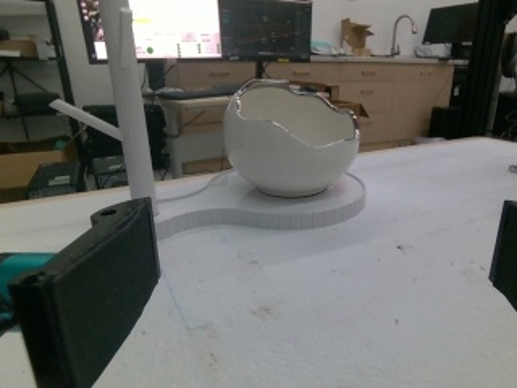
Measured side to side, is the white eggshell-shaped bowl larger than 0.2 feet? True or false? true
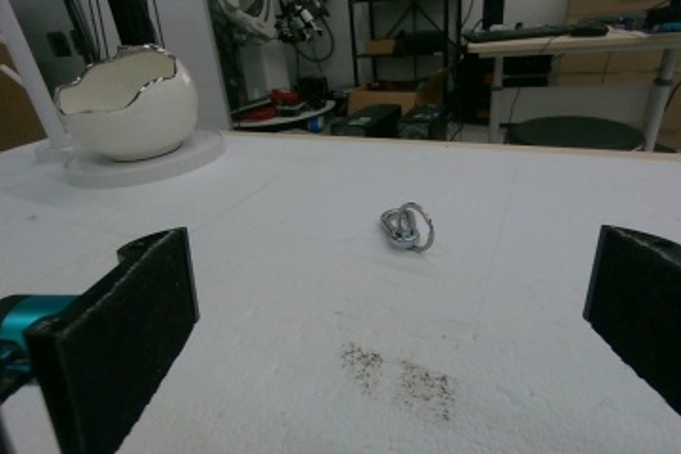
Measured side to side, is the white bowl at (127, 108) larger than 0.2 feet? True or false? true
